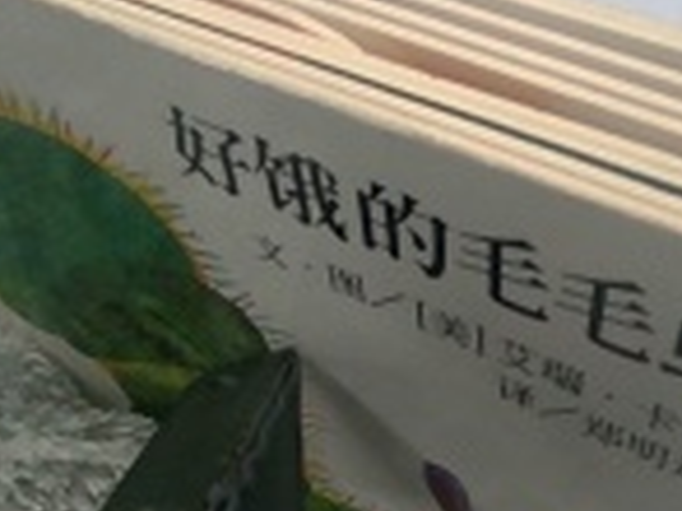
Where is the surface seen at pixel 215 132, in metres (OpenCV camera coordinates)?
(-0.009, -0.009, 0.080)

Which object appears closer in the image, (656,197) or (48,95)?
(656,197)

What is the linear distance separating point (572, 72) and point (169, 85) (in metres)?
0.030

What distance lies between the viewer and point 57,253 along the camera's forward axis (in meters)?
0.110

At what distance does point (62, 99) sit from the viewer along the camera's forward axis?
0.292 feet

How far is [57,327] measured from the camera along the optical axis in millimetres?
129

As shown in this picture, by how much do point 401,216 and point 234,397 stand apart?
0.082 ft

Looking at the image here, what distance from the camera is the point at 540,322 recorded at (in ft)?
0.238

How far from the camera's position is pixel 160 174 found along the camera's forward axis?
0.287 feet

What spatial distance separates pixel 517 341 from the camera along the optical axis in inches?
2.97

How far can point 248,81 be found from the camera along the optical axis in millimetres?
75

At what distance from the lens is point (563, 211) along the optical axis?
0.065 meters

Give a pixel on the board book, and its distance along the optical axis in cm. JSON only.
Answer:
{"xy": [410, 276], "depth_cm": 7.7}

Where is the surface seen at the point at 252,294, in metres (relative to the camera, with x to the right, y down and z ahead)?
(-0.008, 0.004, 0.092)

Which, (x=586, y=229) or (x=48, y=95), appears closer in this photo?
(x=586, y=229)

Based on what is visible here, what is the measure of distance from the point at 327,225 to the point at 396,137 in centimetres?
1.2

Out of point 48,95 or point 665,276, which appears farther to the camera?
point 48,95

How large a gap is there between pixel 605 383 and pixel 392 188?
21mm
